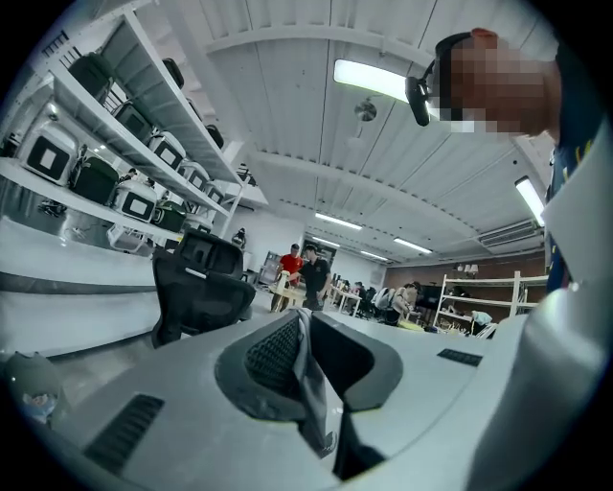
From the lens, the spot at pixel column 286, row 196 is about 417 centimetres away.
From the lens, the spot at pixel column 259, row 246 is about 492 centimetres away.
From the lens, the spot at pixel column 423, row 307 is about 392 centimetres away.
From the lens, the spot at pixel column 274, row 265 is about 533 centimetres away.
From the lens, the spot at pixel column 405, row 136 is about 137 centimetres away.
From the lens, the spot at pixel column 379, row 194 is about 241 centimetres away.
